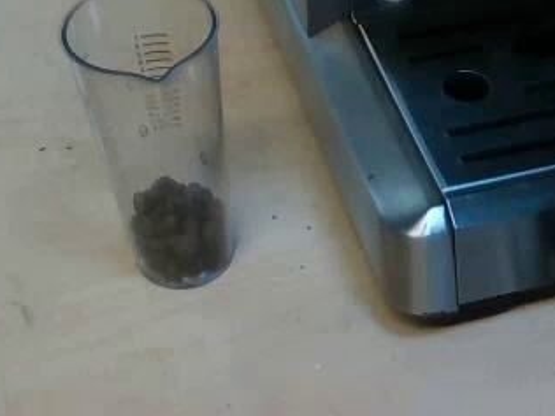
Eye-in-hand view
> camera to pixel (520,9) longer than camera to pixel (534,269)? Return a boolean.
True
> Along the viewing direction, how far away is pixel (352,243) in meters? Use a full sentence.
Pixel (352,243) has a depth from the camera of 0.444 m.
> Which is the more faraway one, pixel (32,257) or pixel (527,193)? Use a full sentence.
From the camera's viewpoint, the farther of pixel (32,257) and pixel (527,193) is pixel (32,257).
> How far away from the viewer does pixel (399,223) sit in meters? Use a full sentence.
The depth at pixel (399,223) is 0.380 m.
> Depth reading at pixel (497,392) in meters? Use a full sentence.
Seen from the camera, pixel (497,392) lies at a depth of 0.387 m.
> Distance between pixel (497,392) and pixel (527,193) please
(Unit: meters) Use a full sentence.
Taking depth into account, pixel (497,392) and pixel (527,193) are 0.074 m apart.
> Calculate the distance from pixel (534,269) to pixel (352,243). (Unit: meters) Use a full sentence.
A straight line from pixel (534,269) to pixel (352,243) would be 0.081 m long.
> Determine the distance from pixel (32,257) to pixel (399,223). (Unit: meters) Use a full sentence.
The estimated distance from pixel (399,223) to pixel (32,257) is 0.162 m.
